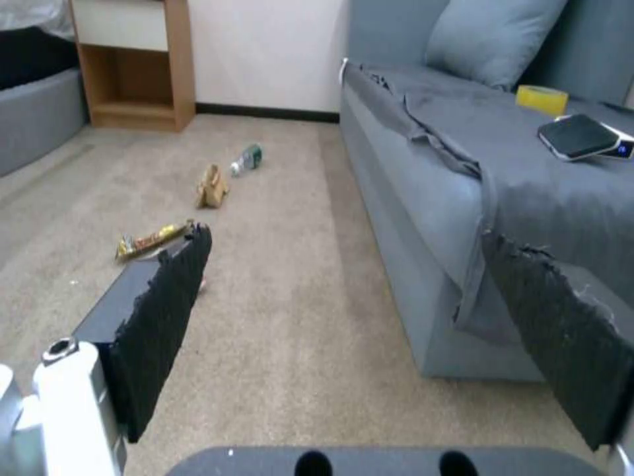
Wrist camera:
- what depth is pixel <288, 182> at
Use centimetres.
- 123.0 centimeters
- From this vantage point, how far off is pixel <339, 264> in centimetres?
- 86.9 centimeters
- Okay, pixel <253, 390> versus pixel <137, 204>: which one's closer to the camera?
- pixel <253, 390>
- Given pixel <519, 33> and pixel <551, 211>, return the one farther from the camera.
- pixel <519, 33>
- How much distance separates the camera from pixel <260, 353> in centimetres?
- 62.4 centimeters
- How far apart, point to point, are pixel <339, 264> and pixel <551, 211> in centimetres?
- 51.4 centimeters
